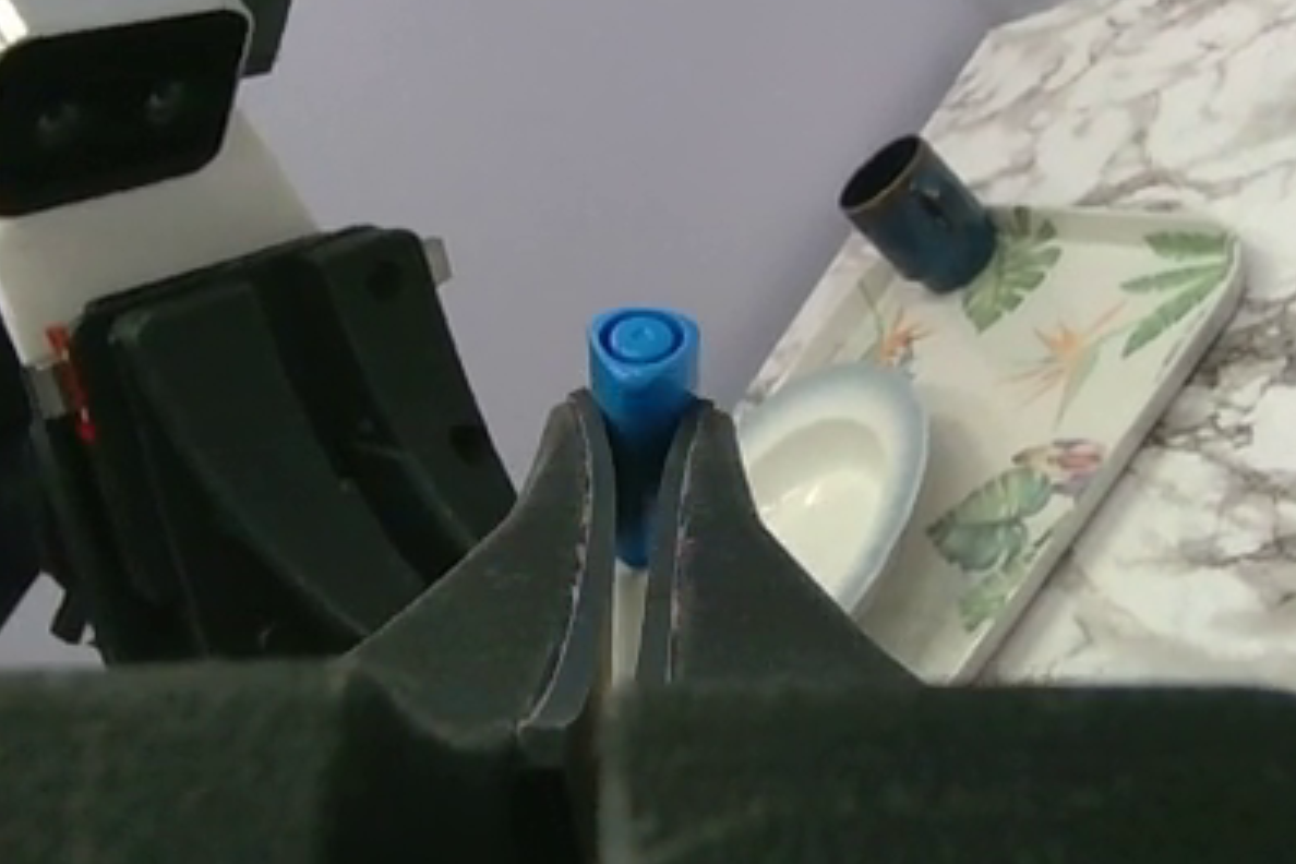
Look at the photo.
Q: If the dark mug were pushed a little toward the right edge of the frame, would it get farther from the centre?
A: Yes
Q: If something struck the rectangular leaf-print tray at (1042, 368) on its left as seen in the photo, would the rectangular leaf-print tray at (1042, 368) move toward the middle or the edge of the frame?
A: The edge
